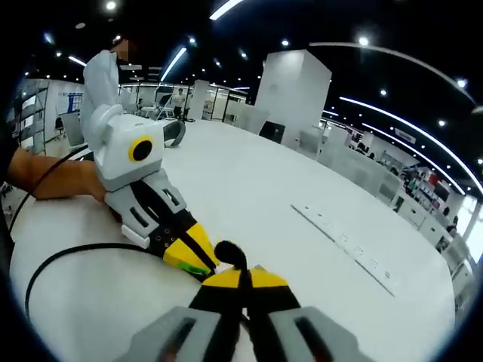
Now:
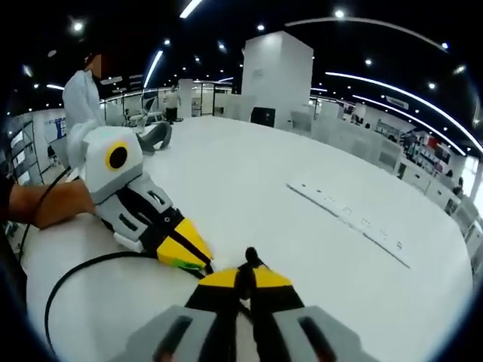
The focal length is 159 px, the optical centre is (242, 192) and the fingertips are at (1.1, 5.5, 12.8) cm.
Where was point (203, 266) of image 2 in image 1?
[208, 272]
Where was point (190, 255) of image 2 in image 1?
[197, 259]
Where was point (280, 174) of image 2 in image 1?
[285, 194]
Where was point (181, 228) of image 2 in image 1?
[193, 232]
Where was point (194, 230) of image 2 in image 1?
[205, 236]
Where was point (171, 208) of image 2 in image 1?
[185, 210]
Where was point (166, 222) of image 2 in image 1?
[178, 223]
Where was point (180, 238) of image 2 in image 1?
[191, 242]
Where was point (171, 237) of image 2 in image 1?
[181, 239]
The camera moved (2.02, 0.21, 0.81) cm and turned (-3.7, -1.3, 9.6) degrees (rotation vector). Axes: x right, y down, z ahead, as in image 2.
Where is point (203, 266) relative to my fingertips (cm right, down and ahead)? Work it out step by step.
In image 1: (208, 272)
Lens distortion: too large to triangulate
Depth ≈ 13.9 cm
Right of the camera ≈ -3.8 cm
Down from the camera ≈ 7.2 cm
From the fingertips = (right, down, depth) - fingertips = (-3.8, 7.2, 13.9) - (1.1, 5.5, 12.8) = (-4.9, 1.7, 1.1) cm
Between the fingers? maybe
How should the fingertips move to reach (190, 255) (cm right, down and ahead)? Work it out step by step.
In image 1: (197, 259)
Lens distortion: too large to triangulate
Depth ≈ 13.5 cm
Right of the camera ≈ -4.9 cm
Down from the camera ≈ 5.9 cm
From the fingertips = (right, down, depth) - fingertips = (-4.9, 5.9, 13.5) - (1.1, 5.5, 12.8) = (-6.0, 0.4, 0.7) cm
Between the fingers? no
